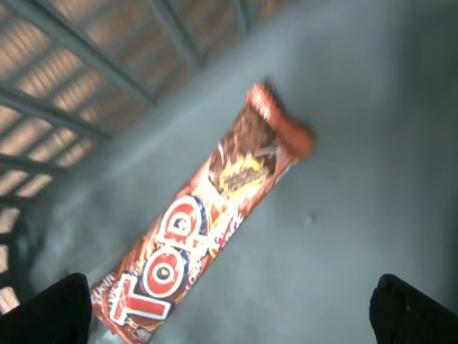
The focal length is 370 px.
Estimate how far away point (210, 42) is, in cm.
20.7
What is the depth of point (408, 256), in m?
0.218
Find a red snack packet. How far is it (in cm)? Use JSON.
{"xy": [265, 143], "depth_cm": 21.4}
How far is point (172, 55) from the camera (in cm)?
19.7
